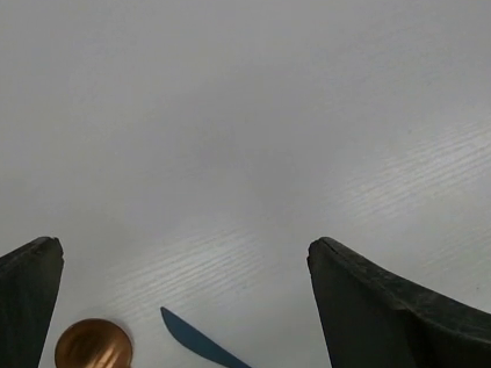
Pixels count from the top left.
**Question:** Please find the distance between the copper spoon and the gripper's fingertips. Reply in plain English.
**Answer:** Around 18.7 centimeters, I'd say.

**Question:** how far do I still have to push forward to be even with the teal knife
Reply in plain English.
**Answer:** 4.2 centimeters or so.

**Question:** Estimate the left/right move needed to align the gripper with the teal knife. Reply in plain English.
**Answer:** 0.6 centimeters left or so.

